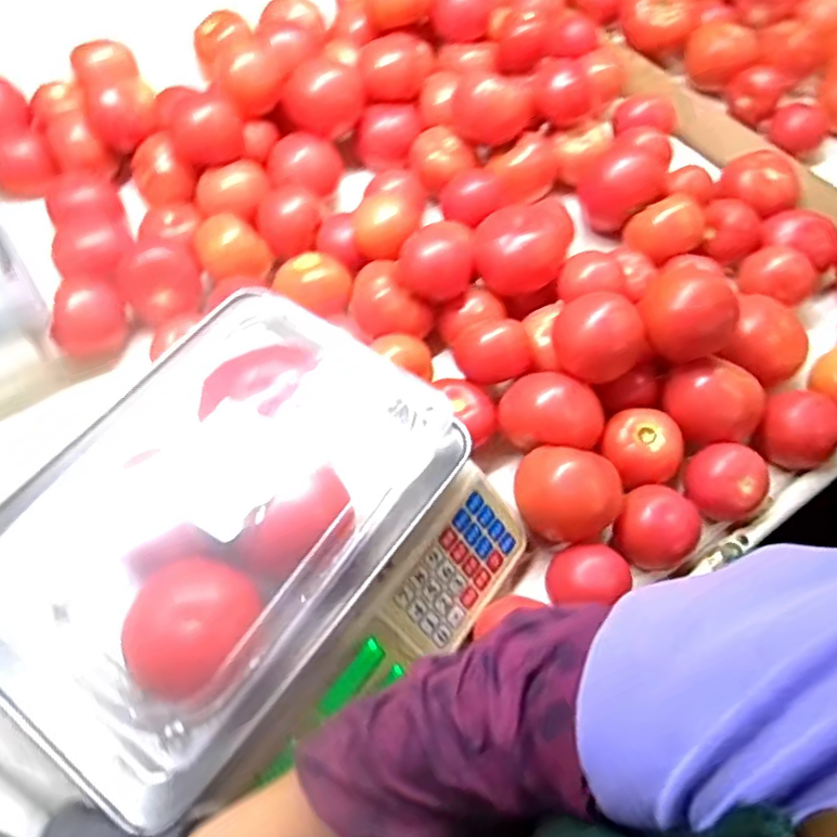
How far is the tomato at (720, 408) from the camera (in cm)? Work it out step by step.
Edges: (661, 402), (766, 402)
True span ≈ 9.3 cm
Span in pixels = 766 - 661 = 105 px
Focal length ≈ 670 px
Distance from the camera = focal length · true span / span in pixels = 670 · 9.3 / 105 = 59.3 cm
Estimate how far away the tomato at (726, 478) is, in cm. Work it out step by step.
Edges: (682, 483), (770, 483)
True span ≈ 7.4 cm
Span in pixels = 770 - 682 = 88 px
Distance from the camera = focal length · true span / span in pixels = 670 · 7.4 / 88 = 56.3 cm
